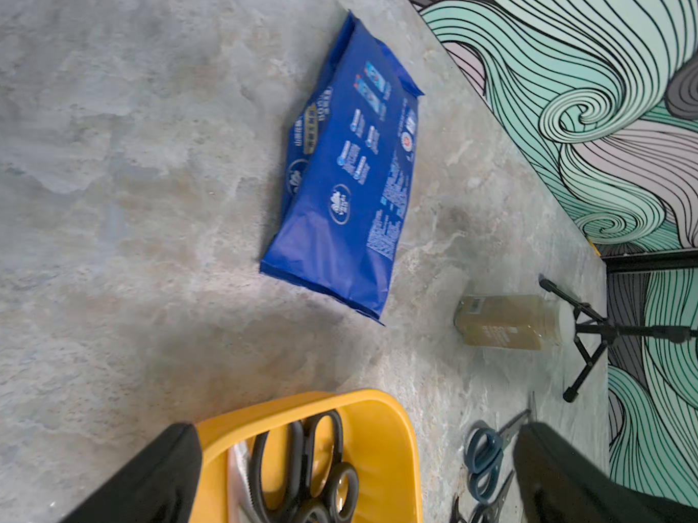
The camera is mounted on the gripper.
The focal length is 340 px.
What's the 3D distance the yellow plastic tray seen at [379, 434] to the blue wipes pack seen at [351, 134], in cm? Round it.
20 centimetres

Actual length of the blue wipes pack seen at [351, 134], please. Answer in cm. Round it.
21 centimetres

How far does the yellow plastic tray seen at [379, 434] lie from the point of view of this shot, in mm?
238 millimetres

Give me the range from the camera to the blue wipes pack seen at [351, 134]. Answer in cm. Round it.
26 centimetres

